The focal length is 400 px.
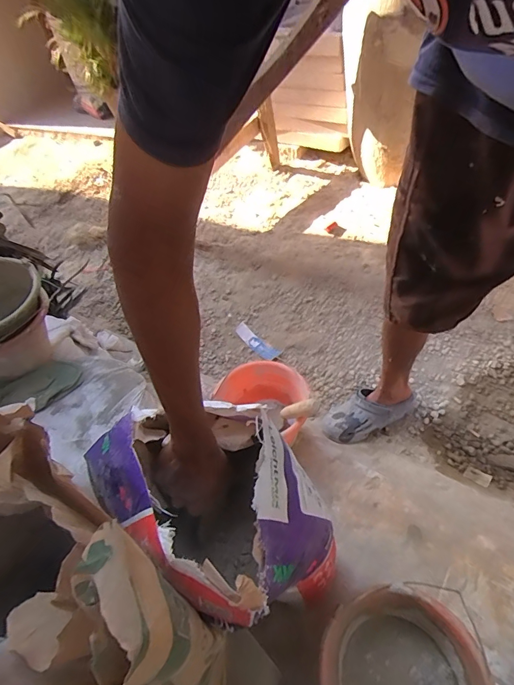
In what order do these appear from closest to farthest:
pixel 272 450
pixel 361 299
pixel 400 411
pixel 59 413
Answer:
pixel 272 450 < pixel 59 413 < pixel 400 411 < pixel 361 299

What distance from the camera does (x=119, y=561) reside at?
0.958ft

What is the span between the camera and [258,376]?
44.39 inches

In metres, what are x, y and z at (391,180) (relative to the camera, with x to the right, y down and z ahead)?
(0.686, -0.827, 2.035)

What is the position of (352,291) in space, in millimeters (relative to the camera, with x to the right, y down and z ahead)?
(371, -198, 1554)

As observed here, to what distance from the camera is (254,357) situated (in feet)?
4.683

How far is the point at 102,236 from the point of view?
234.6cm

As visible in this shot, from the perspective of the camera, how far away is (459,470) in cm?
102.7

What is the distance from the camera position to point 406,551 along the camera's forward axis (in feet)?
2.771

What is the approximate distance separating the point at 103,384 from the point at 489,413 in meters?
1.044

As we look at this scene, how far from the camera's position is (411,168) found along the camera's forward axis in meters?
0.559

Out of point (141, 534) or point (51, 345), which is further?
point (51, 345)

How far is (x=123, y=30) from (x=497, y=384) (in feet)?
4.224

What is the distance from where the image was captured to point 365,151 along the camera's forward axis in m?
2.016

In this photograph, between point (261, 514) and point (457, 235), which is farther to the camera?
point (457, 235)

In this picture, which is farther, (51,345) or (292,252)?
(292,252)

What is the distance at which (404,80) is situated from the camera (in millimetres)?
1692

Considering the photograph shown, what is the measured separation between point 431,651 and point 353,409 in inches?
21.83

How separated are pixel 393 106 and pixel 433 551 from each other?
1777 millimetres

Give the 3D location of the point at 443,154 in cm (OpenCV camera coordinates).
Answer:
(24.3, -24.5, 51.9)

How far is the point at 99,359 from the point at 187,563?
729 mm

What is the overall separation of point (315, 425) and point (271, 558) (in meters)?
0.697

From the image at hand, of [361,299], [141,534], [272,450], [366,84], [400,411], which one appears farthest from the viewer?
[366,84]
